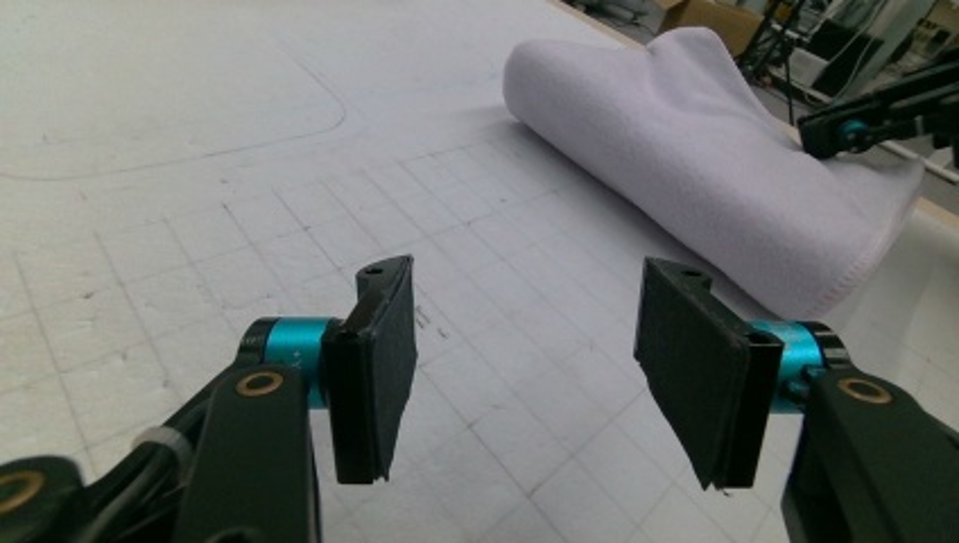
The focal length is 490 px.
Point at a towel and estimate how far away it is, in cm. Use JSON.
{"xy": [700, 170], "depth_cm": 21.1}
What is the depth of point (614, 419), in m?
0.15
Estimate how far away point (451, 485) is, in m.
0.13
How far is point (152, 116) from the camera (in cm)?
20.6
